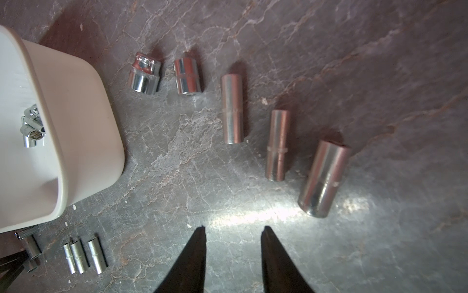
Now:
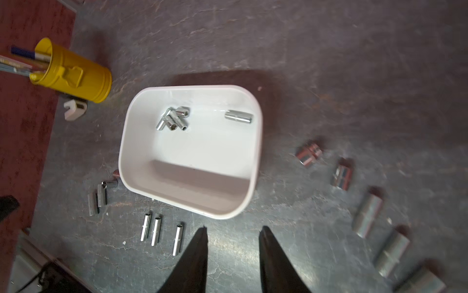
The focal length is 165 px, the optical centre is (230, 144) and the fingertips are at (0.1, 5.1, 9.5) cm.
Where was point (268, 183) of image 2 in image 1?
[137, 140]
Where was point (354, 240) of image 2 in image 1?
[239, 152]
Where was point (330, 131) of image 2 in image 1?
[162, 26]
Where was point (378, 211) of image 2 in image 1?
[239, 95]
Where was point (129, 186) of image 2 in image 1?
out of view
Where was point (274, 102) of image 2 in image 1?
[100, 34]
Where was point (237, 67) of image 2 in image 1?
[53, 17]
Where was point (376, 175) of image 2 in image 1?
[228, 47]
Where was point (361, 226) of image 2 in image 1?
[227, 129]
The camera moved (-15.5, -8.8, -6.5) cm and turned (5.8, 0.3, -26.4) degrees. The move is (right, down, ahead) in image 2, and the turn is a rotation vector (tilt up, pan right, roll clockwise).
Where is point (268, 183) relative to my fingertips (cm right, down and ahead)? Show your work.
Same point in image 1: (137, 140)
Lens distortion: small
Without the rotation = (137, 140) rotated by (-5.8, -0.3, 26.4) degrees = (144, 115)
Parallax in x = 144 - 268 = -124 px
Pixels from centre = 144 - 230 = -86 px
Depth = (focal length · move right - pixels from centre · move ahead) / parallax = (165 · (-15.5) - (-86) · (-6.5)) / (-124) = (-2557.5 - 559) / (-124) = -3116.5 / (-124) = 25.1 cm
Right of the camera ≈ 5.8 cm
Down from the camera ≈ 5.6 cm
Offset = (right, down, depth) - fingertips = (5.8, 5.6, 25.1) - (0.1, 5.1, 9.5) = (5.7, 0.5, 15.6) cm
Would closing now pinch that exact spot? no
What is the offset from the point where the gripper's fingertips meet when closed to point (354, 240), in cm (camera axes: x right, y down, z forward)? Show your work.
Same point in image 1: (239, 152)
Lens distortion: small
Without the rotation = (239, 152) rotated by (-5.8, -0.3, 26.4) degrees = (230, 171)
Parallax in x = 230 - 354 = -124 px
Pixels from centre = 230 - 230 = 0 px
Depth = (focal length · move right - pixels from centre · move ahead) / parallax = (165 · (-15.5) - 0 · (-6.5)) / (-124) = (-2557.5 - 0) / (-124) = -2557.5 / (-124) = 20.6 cm
Right of the camera ≈ 15.6 cm
Down from the camera ≈ 11.2 cm
Offset = (right, down, depth) - fingertips = (15.6, 11.2, 20.6) - (0.1, 5.1, 9.5) = (15.5, 6.1, 11.1) cm
Would closing now pinch that exact spot? no
